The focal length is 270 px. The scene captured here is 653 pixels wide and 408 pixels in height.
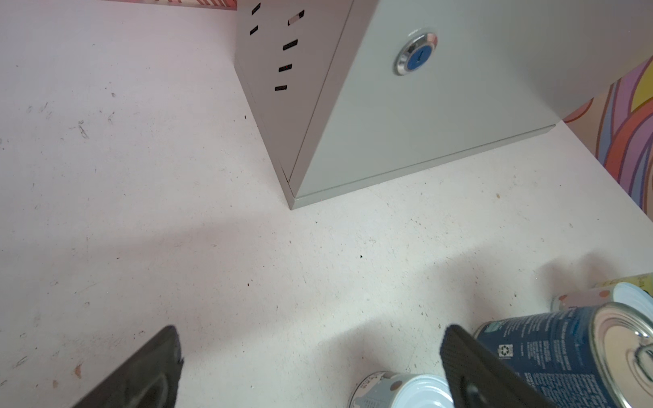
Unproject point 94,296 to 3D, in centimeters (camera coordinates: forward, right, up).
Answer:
(20.1, -17.8, -6.6)

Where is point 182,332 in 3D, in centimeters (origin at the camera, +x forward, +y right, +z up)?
(21.1, -11.3, -9.3)

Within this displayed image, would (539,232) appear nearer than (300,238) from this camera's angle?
No

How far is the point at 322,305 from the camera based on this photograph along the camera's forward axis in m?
0.26

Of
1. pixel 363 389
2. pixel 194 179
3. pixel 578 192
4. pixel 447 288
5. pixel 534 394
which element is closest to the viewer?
pixel 534 394

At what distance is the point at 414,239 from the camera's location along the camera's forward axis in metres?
0.32

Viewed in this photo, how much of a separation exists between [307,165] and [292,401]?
0.571 ft

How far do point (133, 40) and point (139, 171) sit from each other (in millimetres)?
185

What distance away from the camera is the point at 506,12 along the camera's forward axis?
6.61 inches

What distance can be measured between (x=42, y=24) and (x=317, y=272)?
0.41 meters

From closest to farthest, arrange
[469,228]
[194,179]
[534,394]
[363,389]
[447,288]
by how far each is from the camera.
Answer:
[534,394], [363,389], [194,179], [447,288], [469,228]

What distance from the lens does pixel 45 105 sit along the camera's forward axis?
24.7 cm

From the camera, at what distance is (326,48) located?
0.16 m

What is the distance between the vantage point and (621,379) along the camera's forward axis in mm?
190

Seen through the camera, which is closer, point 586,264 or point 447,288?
point 447,288

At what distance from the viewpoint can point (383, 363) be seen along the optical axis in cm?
25.1

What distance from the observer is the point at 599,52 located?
30.0cm

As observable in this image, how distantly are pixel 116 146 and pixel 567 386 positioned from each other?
41.3 cm

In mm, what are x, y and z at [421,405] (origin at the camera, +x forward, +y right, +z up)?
(188, 61, -123)

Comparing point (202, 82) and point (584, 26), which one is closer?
point (584, 26)

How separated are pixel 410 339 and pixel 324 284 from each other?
9.5 centimetres

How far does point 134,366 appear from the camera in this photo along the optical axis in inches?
3.05

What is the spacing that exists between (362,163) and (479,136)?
20.1cm
